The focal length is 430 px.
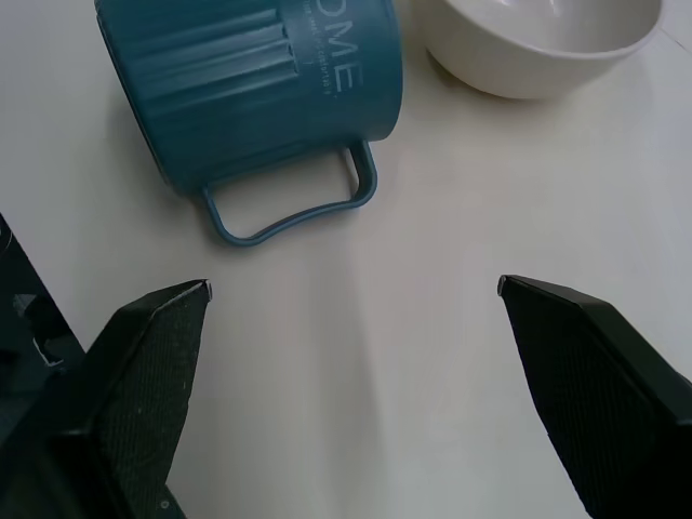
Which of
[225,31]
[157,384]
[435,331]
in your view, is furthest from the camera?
[435,331]

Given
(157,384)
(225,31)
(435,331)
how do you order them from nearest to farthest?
(157,384) < (225,31) < (435,331)

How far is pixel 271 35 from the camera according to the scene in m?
0.145

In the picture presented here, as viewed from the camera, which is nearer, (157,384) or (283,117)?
(157,384)

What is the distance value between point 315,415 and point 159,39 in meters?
0.154

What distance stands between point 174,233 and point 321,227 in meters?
0.068

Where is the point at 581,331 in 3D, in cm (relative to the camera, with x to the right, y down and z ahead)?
(4.0, 1.2, 7.0)

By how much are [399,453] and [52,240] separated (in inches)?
7.08

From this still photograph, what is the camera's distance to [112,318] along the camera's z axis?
0.076m

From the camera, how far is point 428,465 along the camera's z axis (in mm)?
182

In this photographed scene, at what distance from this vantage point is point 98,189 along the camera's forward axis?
0.198m

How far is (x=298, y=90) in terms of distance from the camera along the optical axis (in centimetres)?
15.3

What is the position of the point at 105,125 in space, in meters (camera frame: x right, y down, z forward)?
(-0.116, -0.066, 0.208)

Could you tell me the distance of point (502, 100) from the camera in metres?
0.247

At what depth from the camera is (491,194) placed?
228 millimetres

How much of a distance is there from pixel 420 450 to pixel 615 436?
0.440 ft

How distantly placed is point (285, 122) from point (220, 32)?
3.6cm

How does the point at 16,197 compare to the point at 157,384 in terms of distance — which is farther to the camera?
the point at 16,197

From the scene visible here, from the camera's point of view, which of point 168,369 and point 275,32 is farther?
point 275,32

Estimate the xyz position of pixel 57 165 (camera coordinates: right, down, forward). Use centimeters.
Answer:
(-13.3, -4.4, 19.9)

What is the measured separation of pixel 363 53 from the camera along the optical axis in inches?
6.10

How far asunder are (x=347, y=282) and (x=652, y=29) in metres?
0.191

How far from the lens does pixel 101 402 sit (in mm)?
55
